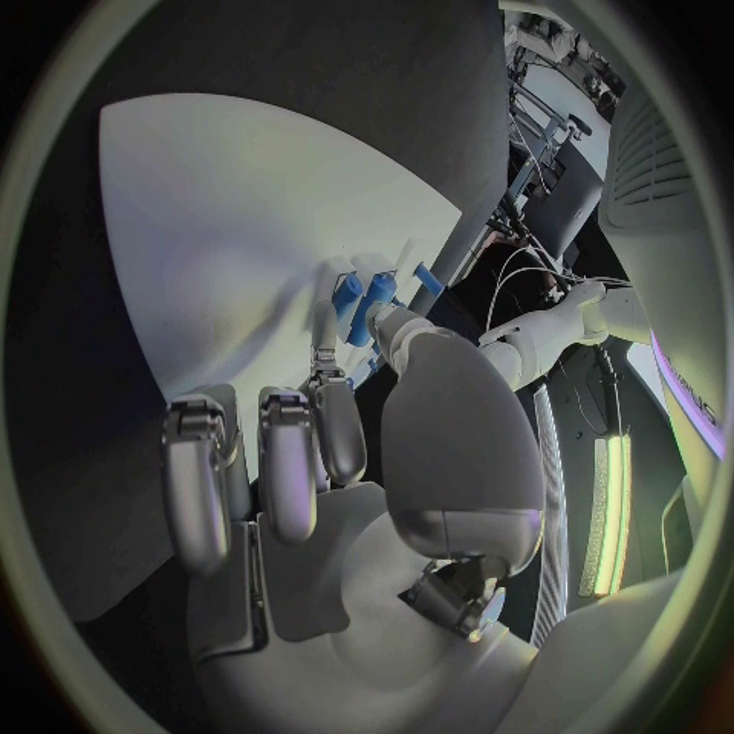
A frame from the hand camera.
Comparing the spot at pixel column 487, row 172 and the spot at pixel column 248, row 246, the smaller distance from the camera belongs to the spot at pixel column 248, row 246.
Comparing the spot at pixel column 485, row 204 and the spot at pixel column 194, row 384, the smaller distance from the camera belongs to the spot at pixel column 194, row 384.
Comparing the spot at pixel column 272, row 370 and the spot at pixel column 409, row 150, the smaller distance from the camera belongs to the spot at pixel column 409, row 150.
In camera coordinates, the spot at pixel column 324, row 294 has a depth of 138 mm.
